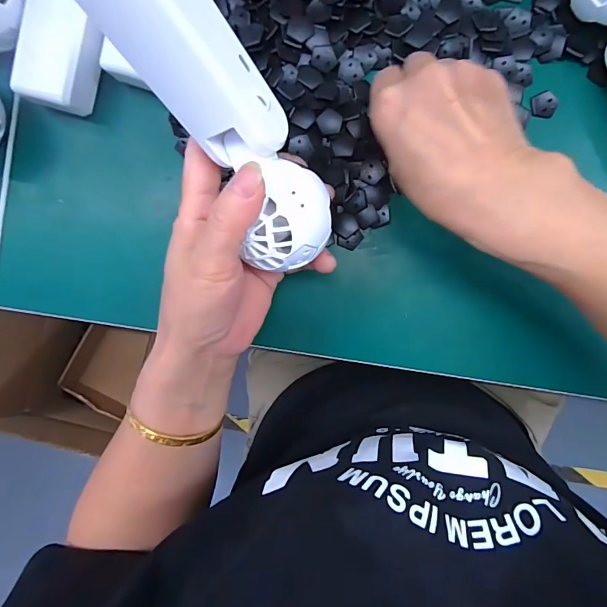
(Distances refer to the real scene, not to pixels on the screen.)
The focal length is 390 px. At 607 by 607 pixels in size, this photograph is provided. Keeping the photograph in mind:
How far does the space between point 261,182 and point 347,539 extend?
0.169 meters

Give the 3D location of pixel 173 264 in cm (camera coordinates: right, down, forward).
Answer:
(-7.0, -2.2, 21.5)

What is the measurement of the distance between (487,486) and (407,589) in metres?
0.068

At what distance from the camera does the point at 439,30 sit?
0.855 feet

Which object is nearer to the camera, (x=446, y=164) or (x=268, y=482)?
(x=446, y=164)

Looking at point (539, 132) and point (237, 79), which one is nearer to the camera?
point (237, 79)

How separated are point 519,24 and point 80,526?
45.9 centimetres

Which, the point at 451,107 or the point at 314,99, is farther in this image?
the point at 314,99

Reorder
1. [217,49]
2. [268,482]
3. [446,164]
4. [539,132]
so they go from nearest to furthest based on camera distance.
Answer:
[217,49], [446,164], [268,482], [539,132]

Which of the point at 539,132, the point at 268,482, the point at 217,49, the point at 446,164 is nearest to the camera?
the point at 217,49

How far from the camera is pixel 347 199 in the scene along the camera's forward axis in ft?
0.901

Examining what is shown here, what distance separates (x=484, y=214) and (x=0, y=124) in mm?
328

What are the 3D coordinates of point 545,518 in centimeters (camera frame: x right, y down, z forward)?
(11.3, 9.9, 18.1)

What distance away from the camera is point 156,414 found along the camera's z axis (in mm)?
244

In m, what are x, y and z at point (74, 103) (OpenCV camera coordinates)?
(-0.158, -0.140, 0.272)

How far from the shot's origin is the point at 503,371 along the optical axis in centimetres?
30.0

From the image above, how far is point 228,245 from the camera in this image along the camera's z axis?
19.5 centimetres

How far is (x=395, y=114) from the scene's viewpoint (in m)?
0.195

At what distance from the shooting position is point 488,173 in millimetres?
181

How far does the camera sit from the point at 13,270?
0.325 meters

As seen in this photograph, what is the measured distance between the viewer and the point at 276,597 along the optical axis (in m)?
0.164

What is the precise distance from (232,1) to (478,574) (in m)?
0.370

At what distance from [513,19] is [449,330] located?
0.232 m
